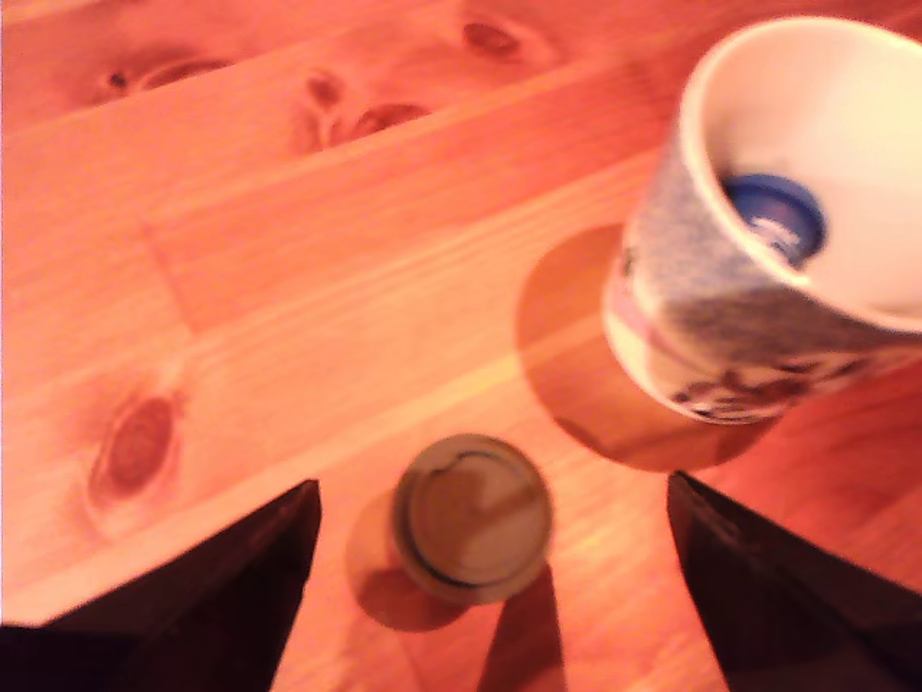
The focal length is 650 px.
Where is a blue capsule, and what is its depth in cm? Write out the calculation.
Pixel: (775, 218)
Opposite edges: (741, 175), (821, 248)
Size in pixels = sqrt((821 - 741)^2 + (248 - 175)^2) = 108 px
Physical size ≈ 3.2 cm
Depth = focal length * physical size / size in pixels = 650 * 3.2 / 108 = 19.3 cm
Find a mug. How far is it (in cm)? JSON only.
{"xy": [721, 303], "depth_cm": 14.3}
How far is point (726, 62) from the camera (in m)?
0.149
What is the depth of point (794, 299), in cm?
12.7
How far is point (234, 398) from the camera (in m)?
0.185
